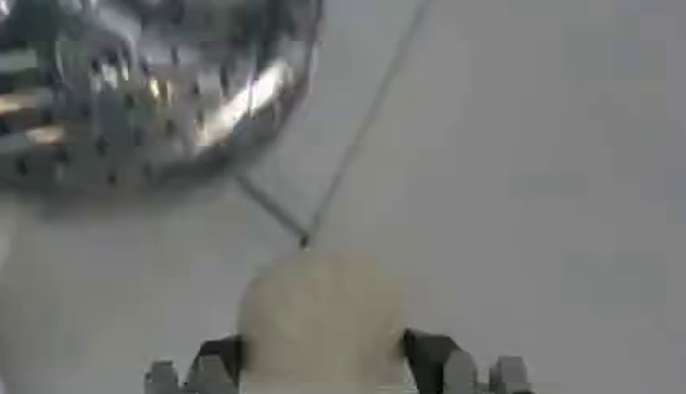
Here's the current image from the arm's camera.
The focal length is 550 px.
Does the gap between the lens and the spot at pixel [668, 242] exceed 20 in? Yes
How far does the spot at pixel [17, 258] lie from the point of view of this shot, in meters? It's 0.443 m away.
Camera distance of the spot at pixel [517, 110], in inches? It's about 28.3 in away.
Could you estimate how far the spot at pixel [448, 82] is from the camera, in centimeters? 66.9 cm or so.
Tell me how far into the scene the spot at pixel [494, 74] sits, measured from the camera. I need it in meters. The spot at pixel [494, 74] sits about 0.693 m away.
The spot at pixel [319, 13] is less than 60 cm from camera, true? Yes
